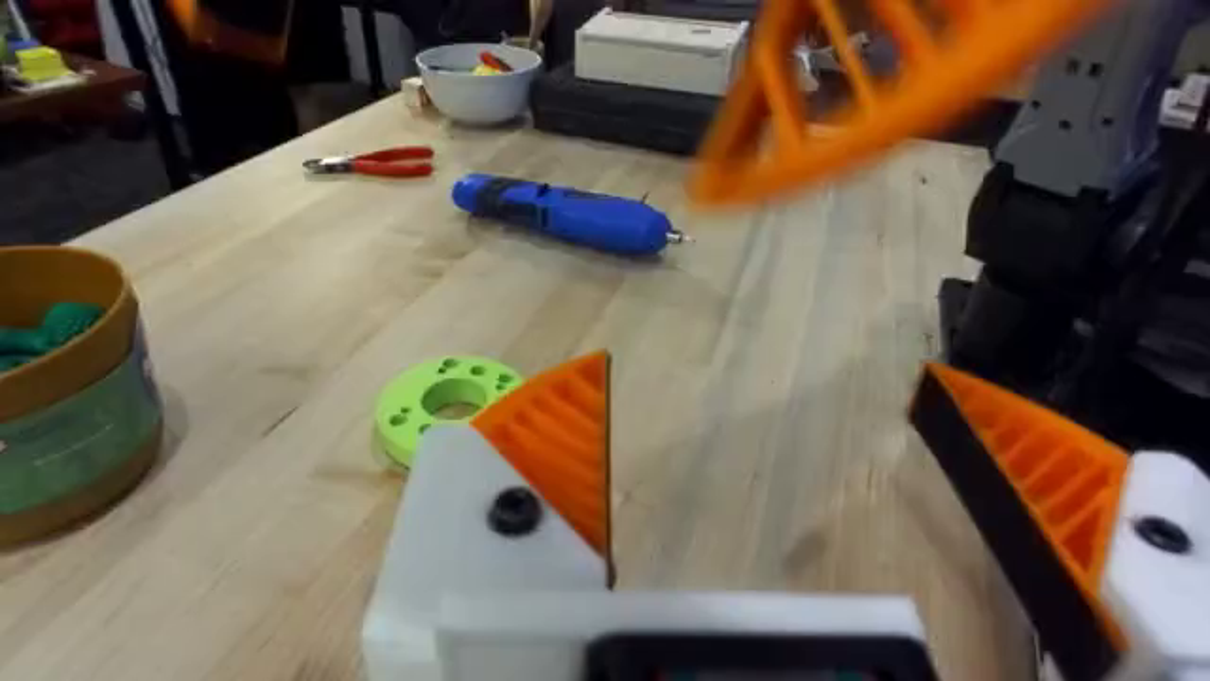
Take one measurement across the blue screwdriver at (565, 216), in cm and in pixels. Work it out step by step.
True size: about 4.5 cm
Edges: (560, 240), (572, 188)
Size in pixels = sqrt((572 - 560)^2 + (240 - 188)^2) = 53 px
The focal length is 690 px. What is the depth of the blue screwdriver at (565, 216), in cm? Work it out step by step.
Depth = focal length * true size / size in pixels = 690 * 4.5 / 53 = 58.6 cm
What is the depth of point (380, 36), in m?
2.630
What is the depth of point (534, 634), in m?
0.101
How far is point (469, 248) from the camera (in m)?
0.594
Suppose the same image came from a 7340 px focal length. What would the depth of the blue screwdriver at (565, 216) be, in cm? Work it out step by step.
Depth = focal length * true size / size in pixels = 7340 * 4.5 / 53 = 623.2 cm
